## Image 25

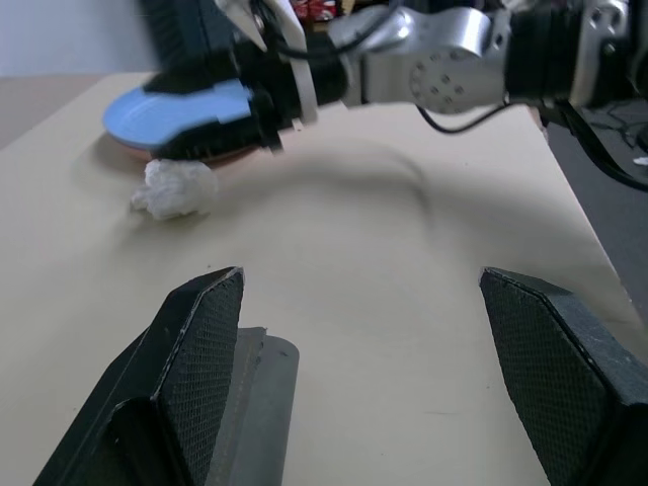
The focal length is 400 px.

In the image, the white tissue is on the left.
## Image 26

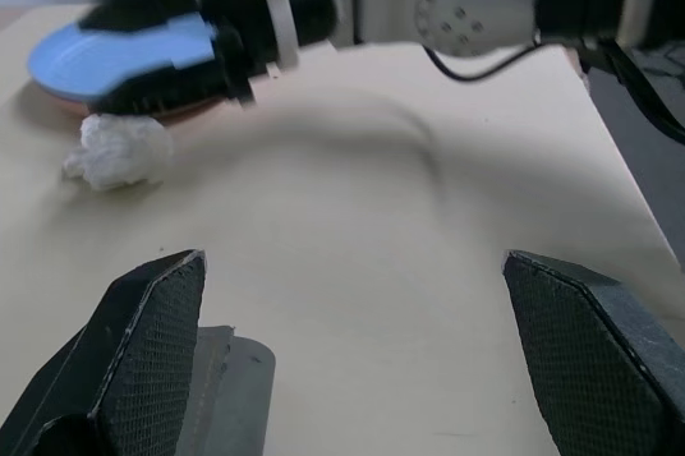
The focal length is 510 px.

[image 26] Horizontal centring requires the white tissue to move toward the right.
